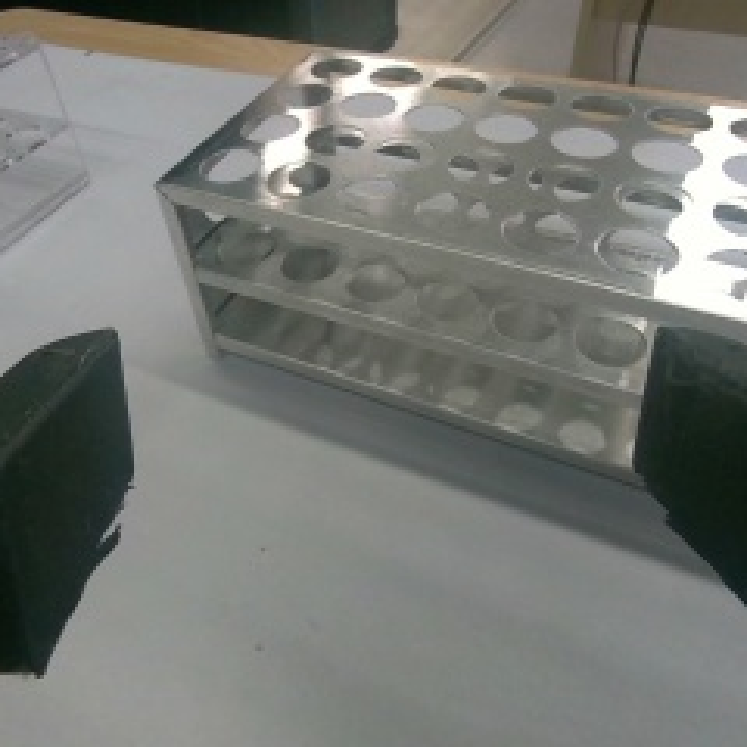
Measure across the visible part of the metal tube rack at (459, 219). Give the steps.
Real size ≈ 11.8 cm
Opposite edges: (560, 457), (610, 90)
Size in pixels = √((610 - 560)² + (457 - 90)²) = 370 px
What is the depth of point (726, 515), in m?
0.081
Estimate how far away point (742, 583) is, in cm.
8.0
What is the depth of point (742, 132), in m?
0.199
